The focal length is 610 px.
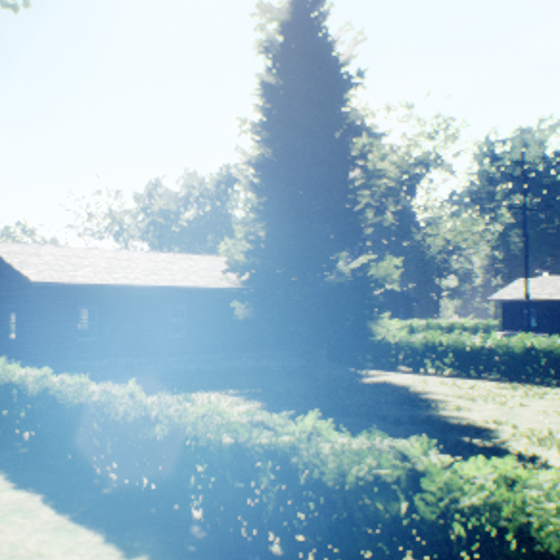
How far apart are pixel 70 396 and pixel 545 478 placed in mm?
8589

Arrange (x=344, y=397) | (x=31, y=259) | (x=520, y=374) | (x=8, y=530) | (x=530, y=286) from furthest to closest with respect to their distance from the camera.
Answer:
(x=530, y=286), (x=520, y=374), (x=31, y=259), (x=344, y=397), (x=8, y=530)

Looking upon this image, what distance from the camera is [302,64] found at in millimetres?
30499

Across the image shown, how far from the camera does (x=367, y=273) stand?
30.5 meters

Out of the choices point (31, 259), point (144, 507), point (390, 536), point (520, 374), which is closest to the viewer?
point (390, 536)

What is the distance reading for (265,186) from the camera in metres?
31.6

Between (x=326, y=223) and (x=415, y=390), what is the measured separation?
850 cm

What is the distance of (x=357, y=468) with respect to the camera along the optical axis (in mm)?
6992

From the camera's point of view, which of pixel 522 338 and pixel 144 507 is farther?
pixel 522 338

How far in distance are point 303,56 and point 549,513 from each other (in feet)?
91.4

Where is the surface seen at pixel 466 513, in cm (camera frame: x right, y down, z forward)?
(161, 212, 607)

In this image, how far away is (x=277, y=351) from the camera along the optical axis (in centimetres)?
3480

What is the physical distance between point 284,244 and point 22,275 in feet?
39.9

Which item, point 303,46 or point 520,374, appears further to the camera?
point 520,374

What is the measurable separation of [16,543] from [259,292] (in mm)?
24045

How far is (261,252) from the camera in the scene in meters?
30.6

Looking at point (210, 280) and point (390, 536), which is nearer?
point (390, 536)

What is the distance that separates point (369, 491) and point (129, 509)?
16.2ft

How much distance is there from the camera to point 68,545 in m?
8.25

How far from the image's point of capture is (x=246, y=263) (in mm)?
29303

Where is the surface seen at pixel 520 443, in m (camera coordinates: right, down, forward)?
(5.78, 4.11, 17.06)

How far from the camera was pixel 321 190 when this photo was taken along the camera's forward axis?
29584 millimetres

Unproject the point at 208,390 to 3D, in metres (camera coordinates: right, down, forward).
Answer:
(-3.10, 4.56, 25.30)
